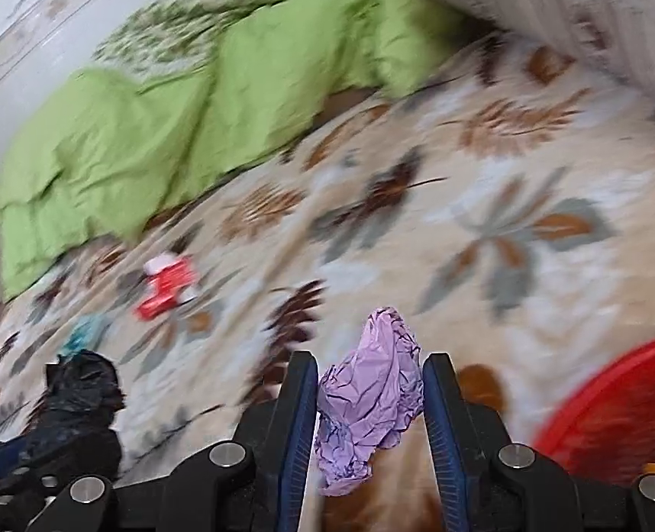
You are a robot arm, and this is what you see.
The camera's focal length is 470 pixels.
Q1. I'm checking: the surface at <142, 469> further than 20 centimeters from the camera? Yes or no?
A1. yes

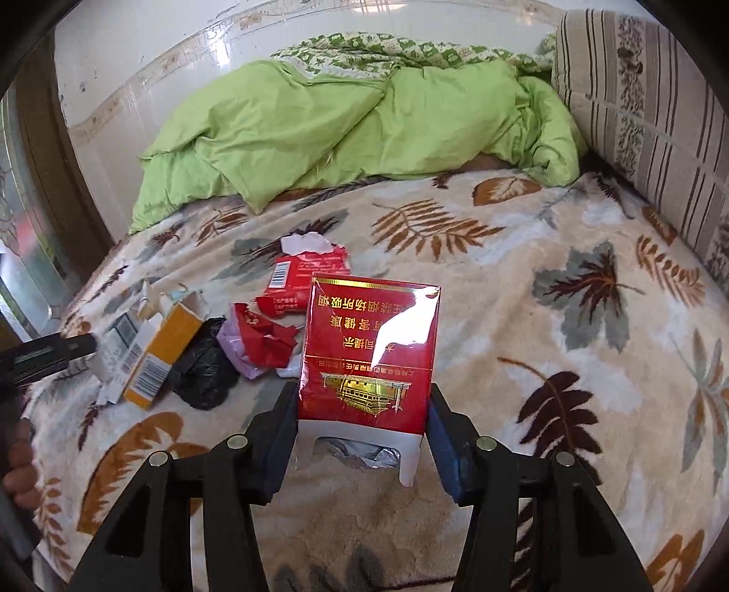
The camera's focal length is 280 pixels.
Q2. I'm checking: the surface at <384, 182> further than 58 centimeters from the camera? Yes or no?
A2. no

